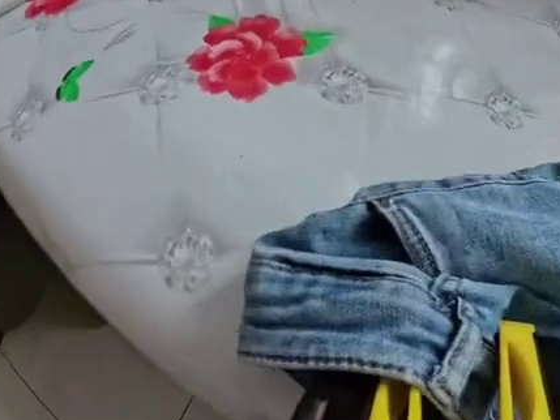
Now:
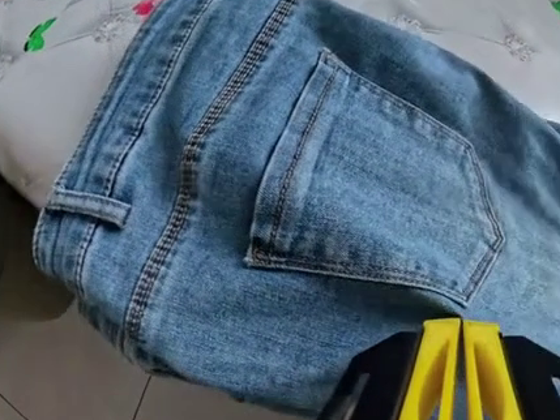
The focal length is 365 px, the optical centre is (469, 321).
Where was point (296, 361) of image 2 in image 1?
out of view
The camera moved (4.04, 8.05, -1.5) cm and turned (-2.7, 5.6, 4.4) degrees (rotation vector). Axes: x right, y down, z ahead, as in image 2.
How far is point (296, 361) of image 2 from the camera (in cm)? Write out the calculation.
Match in image 1: out of view, so can't triangulate
Depth by eye ~ 16.9 cm
